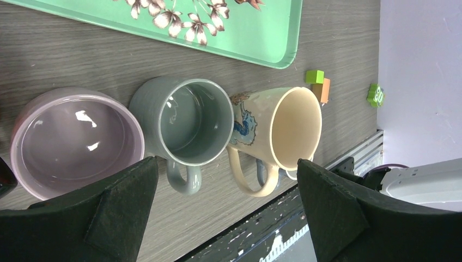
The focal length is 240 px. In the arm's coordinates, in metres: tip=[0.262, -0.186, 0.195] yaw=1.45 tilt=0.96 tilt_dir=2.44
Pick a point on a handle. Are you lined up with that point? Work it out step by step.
Handle: at (188, 186)
Where the gripper would land, going straight down: (166, 142)
Offset right in the picture ~ 0.030 m
Offset up in the picture ~ -0.055 m
Picture right, in the arm's axes = (cos(yaw), sin(yaw)) = (cos(1.45), sin(1.45)) = (0.121, 0.993)
Picture up, in the arm's axes = (-sin(yaw), cos(yaw)) = (-0.993, 0.121)
Move = offset right * picture right + offset up * picture up = 0.030 * (0.121, 0.993) + (-0.055) * (-0.993, 0.121) = (0.058, 0.023) m
Target = tip + move = (0.262, -0.186) + (0.058, 0.023) = (0.320, -0.163) m
Distance to move = sqrt(0.058**2 + 0.023**2) = 0.062 m
Lined up (within 0.02 m)? 0.062 >= 0.02, so no
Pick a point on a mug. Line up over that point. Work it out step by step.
Mug: at (180, 107)
Where the gripper would land, going straight down: (166, 142)
Offset right in the picture ~ 0.055 m
Offset up in the picture ~ 0.031 m
Picture right, in the arm's axes = (cos(yaw), sin(yaw)) = (cos(1.45), sin(1.45)) = (0.121, 0.993)
Picture up, in the arm's axes = (-sin(yaw), cos(yaw)) = (-0.993, 0.121)
Move = offset right * picture right + offset up * picture up = 0.055 * (0.121, 0.993) + 0.031 * (-0.993, 0.121) = (-0.024, 0.058) m
Target = tip + move = (0.262, -0.186) + (-0.024, 0.058) = (0.238, -0.128) m
Distance to move = sqrt((-0.024)**2 + 0.058**2) = 0.063 m
Lined up already (within 0.02 m)? 0.063 >= 0.02, so no
